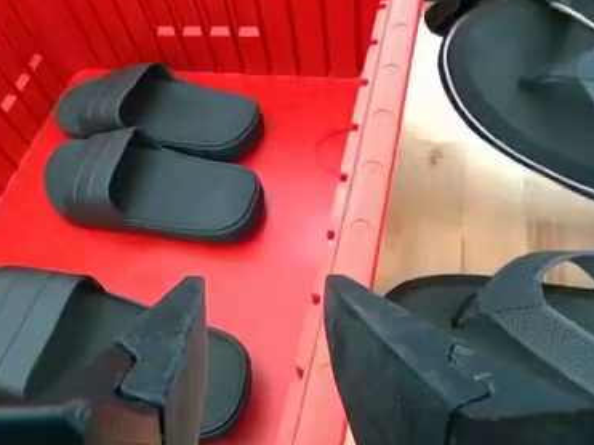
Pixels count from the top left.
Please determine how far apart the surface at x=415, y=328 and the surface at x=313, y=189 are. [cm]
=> 38.9 cm
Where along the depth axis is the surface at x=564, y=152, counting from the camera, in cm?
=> 32.7 cm
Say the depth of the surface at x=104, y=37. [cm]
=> 53.5 cm
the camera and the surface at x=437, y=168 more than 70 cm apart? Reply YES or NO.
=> NO
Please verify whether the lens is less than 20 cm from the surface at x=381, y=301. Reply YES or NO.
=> YES
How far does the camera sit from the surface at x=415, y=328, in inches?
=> 3.3 in
